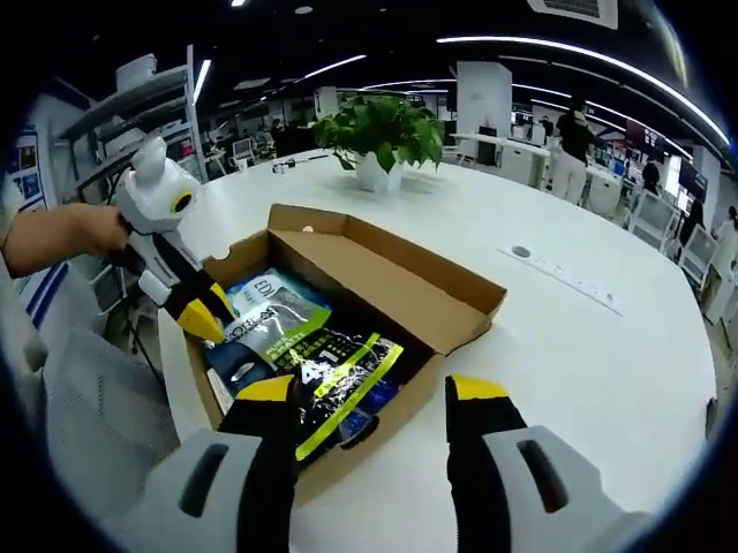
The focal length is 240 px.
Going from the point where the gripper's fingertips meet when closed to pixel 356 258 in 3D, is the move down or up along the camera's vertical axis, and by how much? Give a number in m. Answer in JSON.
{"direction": "up", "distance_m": 0.074}

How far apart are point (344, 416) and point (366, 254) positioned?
25.5 cm

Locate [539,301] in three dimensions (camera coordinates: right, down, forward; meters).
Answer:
(0.255, 0.044, 0.303)

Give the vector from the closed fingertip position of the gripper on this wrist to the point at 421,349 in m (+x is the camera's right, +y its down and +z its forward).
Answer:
(0.025, 0.001, 0.039)

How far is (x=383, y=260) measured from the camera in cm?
35.9

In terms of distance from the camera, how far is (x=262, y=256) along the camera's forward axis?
33.4 cm

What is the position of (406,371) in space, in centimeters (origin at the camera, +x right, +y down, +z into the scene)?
(2.9, 7.9, 18.1)

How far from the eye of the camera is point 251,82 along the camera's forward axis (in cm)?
403.2

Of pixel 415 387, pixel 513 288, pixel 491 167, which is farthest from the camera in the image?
pixel 491 167

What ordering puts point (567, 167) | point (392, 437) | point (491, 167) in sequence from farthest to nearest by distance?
point (491, 167) → point (567, 167) → point (392, 437)

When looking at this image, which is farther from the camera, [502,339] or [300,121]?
[300,121]

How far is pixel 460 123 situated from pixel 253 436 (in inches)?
236.84

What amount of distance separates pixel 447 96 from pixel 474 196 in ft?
18.699

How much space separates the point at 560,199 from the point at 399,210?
0.667 m

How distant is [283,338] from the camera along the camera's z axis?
0.199m

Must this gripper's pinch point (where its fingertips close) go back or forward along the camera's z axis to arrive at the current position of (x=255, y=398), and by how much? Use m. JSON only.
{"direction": "back", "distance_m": 0.047}

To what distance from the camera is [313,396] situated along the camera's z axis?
14.8cm

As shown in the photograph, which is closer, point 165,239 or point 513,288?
point 165,239

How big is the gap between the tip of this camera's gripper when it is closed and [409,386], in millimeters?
23

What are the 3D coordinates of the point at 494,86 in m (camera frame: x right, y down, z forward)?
(2.704, -4.066, 3.635)

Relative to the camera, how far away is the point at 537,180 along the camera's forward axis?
2.431 metres

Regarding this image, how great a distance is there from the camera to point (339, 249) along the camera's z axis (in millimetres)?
340

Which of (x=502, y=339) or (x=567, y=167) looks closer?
(x=502, y=339)

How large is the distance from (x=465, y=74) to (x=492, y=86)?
0.702 meters

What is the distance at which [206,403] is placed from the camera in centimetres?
12.8

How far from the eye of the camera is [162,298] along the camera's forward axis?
15.1 centimetres

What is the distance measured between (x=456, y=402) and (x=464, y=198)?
0.660 meters
